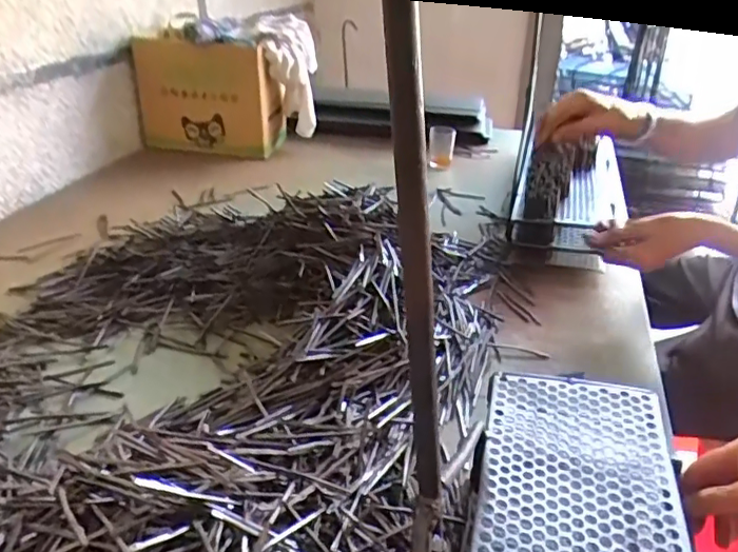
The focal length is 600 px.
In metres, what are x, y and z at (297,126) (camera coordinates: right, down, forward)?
(-0.178, -0.374, 1.501)

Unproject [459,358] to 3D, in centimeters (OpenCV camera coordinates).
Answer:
(10.7, 9.8, 71.0)

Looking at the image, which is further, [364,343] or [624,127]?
[624,127]

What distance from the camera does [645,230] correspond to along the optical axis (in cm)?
77.9

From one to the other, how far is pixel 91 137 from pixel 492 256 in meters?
0.923

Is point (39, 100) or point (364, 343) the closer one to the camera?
point (364, 343)

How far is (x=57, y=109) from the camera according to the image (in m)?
1.186

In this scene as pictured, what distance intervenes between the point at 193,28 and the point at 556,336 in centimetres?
96.8

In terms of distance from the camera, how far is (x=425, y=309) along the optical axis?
198 millimetres

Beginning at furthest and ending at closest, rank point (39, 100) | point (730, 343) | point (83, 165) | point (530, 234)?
point (83, 165) → point (39, 100) → point (530, 234) → point (730, 343)

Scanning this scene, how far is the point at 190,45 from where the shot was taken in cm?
129.3

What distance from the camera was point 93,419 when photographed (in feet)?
2.064

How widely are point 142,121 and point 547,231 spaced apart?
3.271ft

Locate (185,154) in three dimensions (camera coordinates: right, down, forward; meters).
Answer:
(-0.441, -0.292, 1.436)

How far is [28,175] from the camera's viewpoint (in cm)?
113.9

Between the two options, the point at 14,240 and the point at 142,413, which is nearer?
the point at 142,413

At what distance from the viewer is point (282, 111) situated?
1489mm

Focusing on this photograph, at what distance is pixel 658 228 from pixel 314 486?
21.94 inches

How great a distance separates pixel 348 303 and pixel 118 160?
2.894 feet

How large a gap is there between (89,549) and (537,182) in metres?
0.758

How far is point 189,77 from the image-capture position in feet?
4.423

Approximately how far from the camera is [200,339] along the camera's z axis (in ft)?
2.492

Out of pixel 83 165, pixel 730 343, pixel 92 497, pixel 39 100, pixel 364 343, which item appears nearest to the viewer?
pixel 92 497
